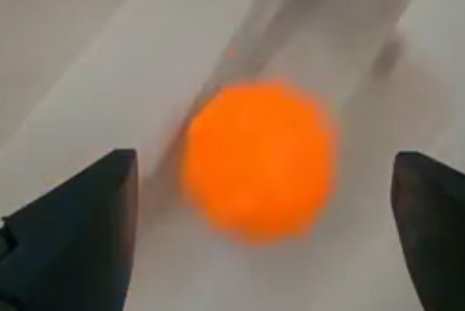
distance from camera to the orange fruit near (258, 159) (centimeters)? Maybe 18 cm.
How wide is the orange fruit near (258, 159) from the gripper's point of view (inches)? Something like 2 in.
